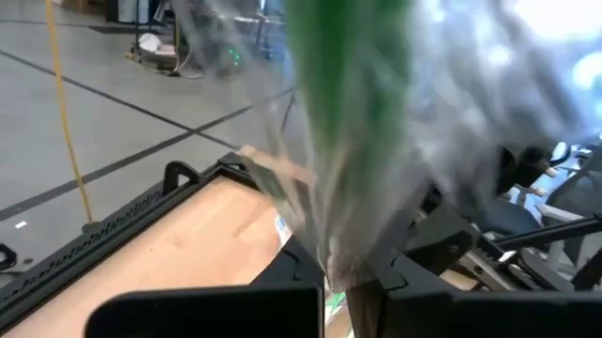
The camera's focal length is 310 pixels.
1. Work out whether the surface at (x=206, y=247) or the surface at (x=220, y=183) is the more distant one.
surface at (x=220, y=183)
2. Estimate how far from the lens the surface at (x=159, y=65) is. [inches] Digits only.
162.9
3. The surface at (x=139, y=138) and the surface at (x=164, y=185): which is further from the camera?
surface at (x=139, y=138)
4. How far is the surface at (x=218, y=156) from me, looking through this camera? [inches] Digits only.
99.0
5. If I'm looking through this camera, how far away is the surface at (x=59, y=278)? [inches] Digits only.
13.4
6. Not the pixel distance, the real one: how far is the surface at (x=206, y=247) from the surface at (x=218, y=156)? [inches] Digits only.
84.0
